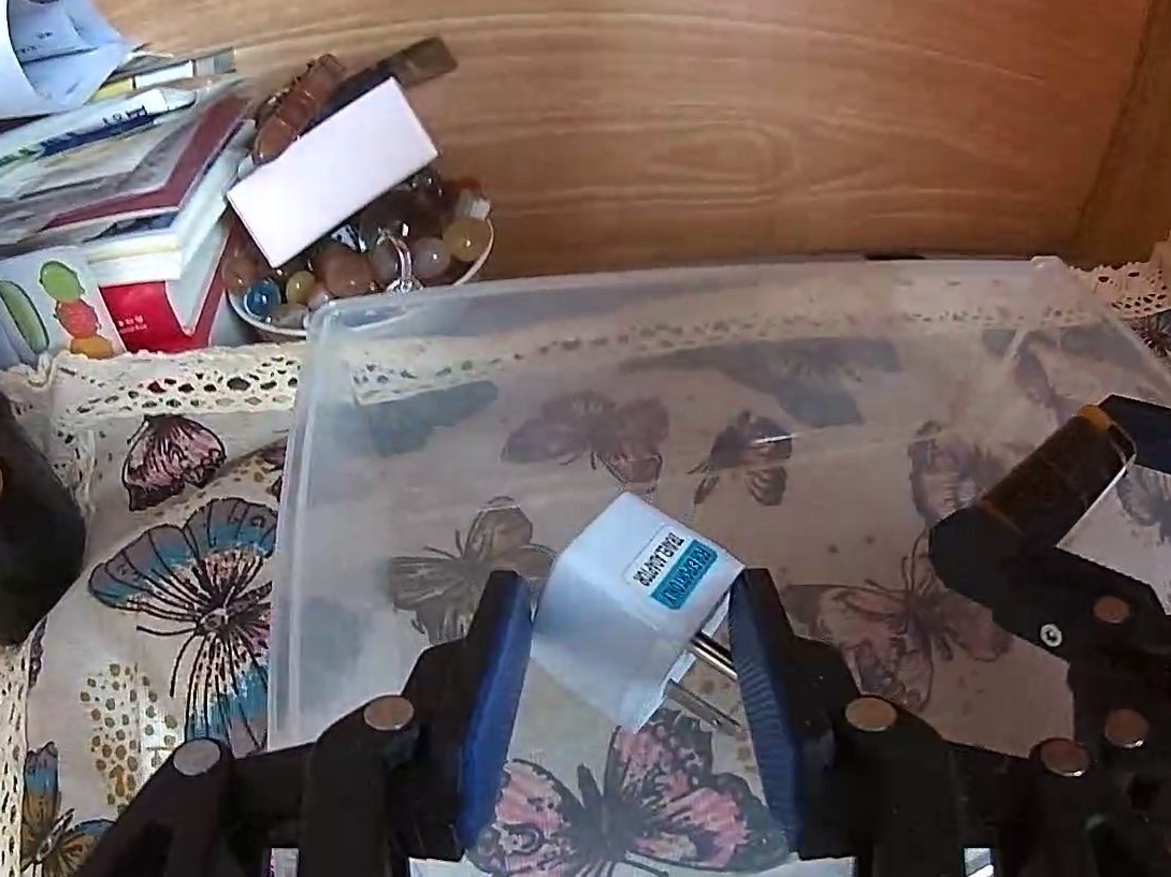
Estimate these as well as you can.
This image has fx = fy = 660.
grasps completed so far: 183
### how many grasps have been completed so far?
183 grasps

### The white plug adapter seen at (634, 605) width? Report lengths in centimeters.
About 2.7 centimetres

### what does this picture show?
a robotic gripper closing around a white travel adapter over a clear plastic bin on a butterfly-patterned cloth.

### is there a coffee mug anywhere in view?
no, there isn't one

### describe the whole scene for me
a black gripper with blue pads is around a white travel adapter, above a clear plastic container on a butterfly-print cloth with lace trim. at the back left there's a stack of books and papers beside a small bowl of round beads with a pale box on top. a wood-grain panel runs along the back.

